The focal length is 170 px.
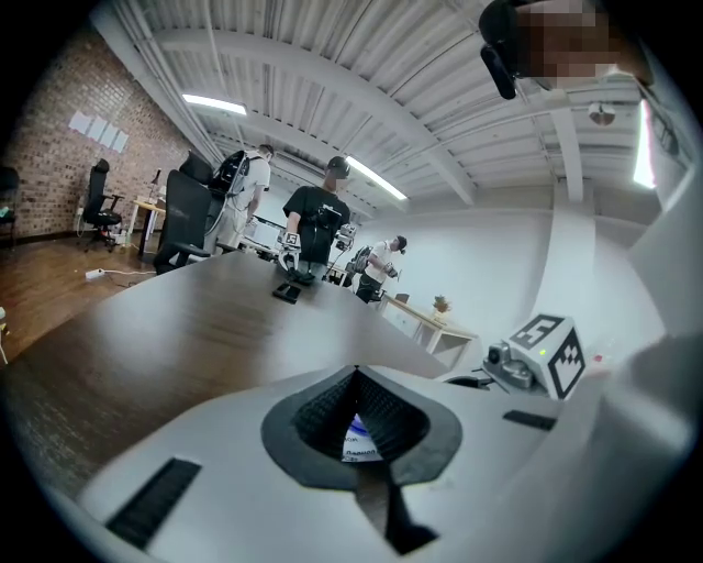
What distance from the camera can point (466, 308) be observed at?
6.896 feet

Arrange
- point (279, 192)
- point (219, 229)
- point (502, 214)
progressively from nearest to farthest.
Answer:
1. point (219, 229)
2. point (502, 214)
3. point (279, 192)

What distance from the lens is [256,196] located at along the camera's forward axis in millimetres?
1385

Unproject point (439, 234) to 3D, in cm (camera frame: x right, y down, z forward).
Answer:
(158.9, -86.9, 277.2)

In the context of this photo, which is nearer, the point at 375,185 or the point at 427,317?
the point at 427,317

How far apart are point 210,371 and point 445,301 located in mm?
2387

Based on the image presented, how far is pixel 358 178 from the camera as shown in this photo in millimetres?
3469

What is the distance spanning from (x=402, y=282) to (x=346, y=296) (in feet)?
8.545

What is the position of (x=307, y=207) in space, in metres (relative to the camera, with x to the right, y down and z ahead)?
(-0.300, -0.491, 1.011)

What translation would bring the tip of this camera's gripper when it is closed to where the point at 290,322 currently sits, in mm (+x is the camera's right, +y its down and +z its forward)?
(-151, 39, 251)

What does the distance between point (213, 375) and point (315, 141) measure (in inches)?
145.42

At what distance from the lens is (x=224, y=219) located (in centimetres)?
123.5

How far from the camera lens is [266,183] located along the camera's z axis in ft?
4.493

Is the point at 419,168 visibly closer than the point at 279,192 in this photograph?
Yes

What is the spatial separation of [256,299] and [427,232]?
3.295 metres

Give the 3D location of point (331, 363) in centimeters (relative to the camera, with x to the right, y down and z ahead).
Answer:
(-3.9, 14.5, 27.7)

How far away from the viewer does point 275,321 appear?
13.19 inches

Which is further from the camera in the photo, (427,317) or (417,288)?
(417,288)

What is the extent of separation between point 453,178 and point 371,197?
2.633 metres

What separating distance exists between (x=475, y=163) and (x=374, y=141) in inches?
62.26

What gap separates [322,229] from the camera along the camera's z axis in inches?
42.14

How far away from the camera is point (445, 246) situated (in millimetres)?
2625

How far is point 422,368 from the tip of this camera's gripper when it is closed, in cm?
37.1

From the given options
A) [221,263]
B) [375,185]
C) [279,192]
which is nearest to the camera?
[221,263]

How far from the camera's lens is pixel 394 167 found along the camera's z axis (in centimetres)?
267.4

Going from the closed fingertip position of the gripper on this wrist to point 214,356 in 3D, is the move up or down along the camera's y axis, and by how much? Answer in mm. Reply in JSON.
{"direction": "down", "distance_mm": 44}

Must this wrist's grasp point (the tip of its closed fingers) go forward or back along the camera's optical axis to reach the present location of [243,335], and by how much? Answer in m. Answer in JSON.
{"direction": "forward", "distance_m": 0.129}
